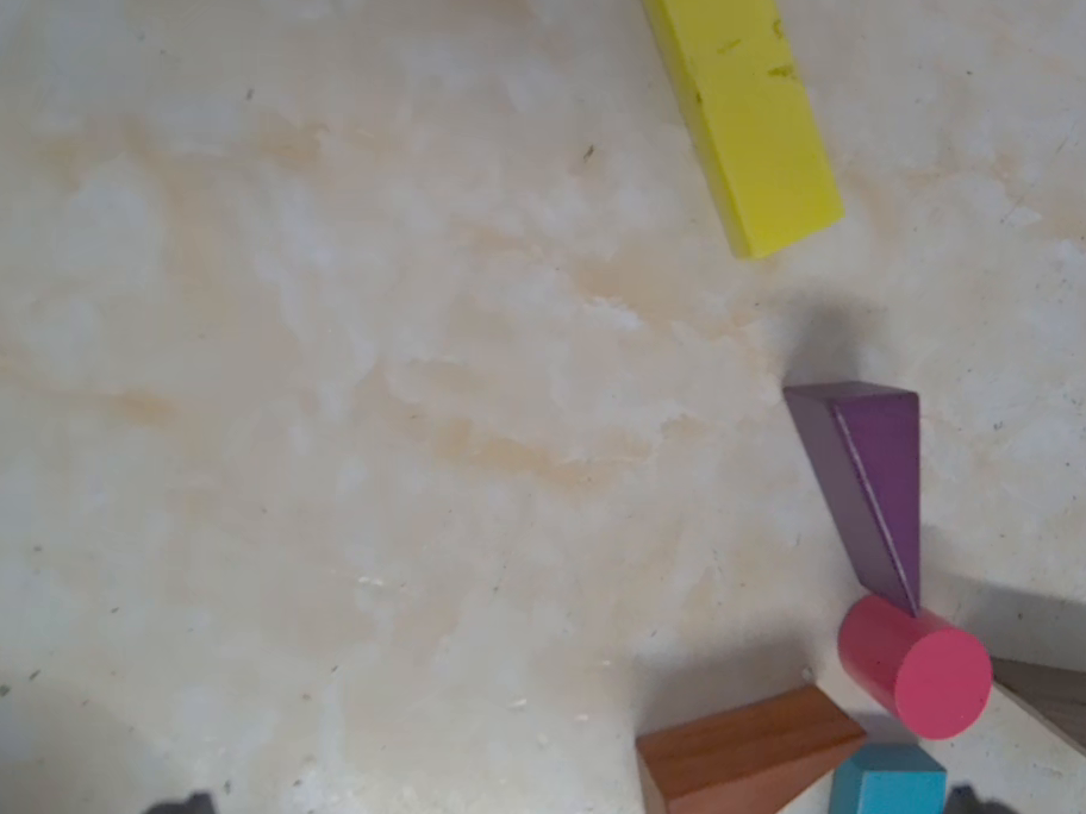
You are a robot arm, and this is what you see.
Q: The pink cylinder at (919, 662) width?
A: 2.7 centimeters
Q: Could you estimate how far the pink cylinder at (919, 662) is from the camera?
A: 21.6 centimeters
